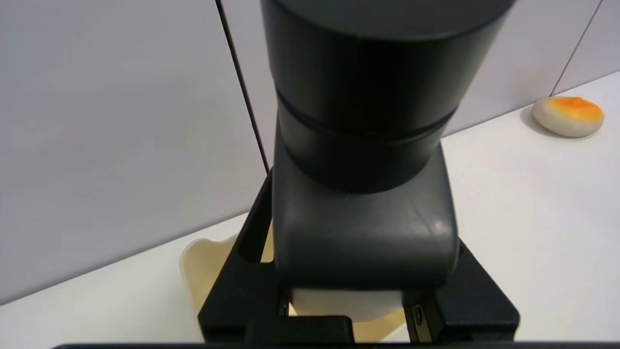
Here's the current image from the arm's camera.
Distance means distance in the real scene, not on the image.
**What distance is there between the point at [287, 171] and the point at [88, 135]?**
22.8 cm.

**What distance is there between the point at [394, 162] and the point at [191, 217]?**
30.7 cm.

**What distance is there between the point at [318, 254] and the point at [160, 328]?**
27.5 cm.

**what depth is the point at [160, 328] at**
27.5 cm.

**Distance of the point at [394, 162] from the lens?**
6.2 cm.

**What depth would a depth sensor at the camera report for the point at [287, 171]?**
7.4 cm.

